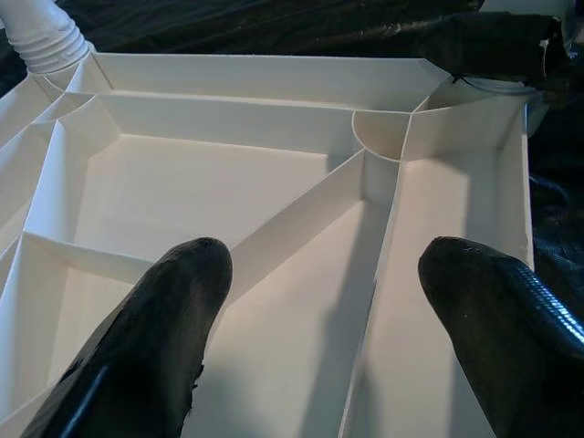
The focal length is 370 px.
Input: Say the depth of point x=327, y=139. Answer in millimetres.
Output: around 208 mm
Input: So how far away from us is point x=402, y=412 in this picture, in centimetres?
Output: around 11.7 cm
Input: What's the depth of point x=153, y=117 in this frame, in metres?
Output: around 0.241 m
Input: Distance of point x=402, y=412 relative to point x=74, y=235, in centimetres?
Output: around 18.5 cm
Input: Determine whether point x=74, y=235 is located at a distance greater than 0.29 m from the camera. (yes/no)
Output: no
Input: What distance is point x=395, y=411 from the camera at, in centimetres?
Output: around 11.8 cm
